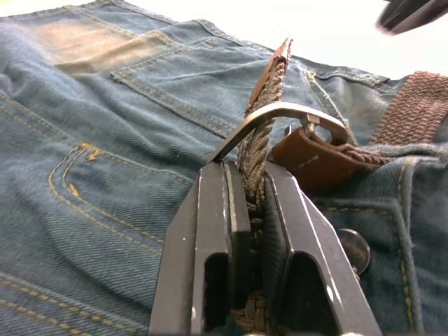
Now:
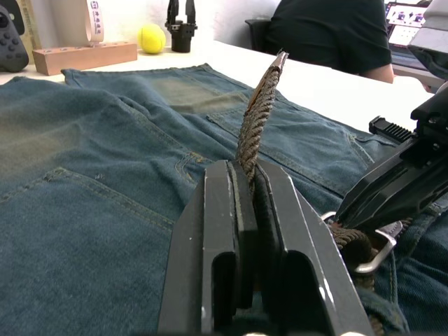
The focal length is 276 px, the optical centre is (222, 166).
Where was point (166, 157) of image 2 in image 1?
[40, 159]
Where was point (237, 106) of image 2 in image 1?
[156, 52]
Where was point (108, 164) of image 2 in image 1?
out of view
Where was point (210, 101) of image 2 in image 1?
[116, 51]
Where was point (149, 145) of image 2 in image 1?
[11, 142]
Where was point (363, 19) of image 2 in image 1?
out of view
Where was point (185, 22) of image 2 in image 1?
out of view
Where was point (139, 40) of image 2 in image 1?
out of view
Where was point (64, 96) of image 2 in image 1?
out of view
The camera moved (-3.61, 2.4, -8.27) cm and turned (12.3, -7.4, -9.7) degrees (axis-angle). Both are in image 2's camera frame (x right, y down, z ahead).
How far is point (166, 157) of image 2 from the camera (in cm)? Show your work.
Match in image 1: (40, 159)
Lens distortion: small
Corrected for the turn = (40, 159) rotated by (-12.3, 7.4, 9.7) degrees = (85, 191)
Shift in x = 85 - 166 = -81 px
Pixels from centre = 85 - 222 = -137 px
Depth = (focal length * move right - pixels from centre * move ahead) / shift = (276 * (-3.61) - (-137) * (-8.27)) / (-81) = (-996.36 - 1132.99) / (-81) = -2129.35 / (-81) = 26.3 cm
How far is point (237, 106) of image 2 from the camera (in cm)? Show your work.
Match in image 1: (156, 52)
Lens distortion: small
Corrected for the turn = (156, 52) rotated by (-12.3, 7.4, 9.7) degrees = (209, 112)
Shift in x = 209 - 237 = -28 px
Pixels from centre = 209 - 222 = -13 px
Depth = (focal length * move right - pixels from centre * move ahead) / shift = (276 * (-3.61) - (-13) * (-8.27)) / (-28) = (-996.36 - 107.51) / (-28) = -1103.87 / (-28) = 39.4 cm
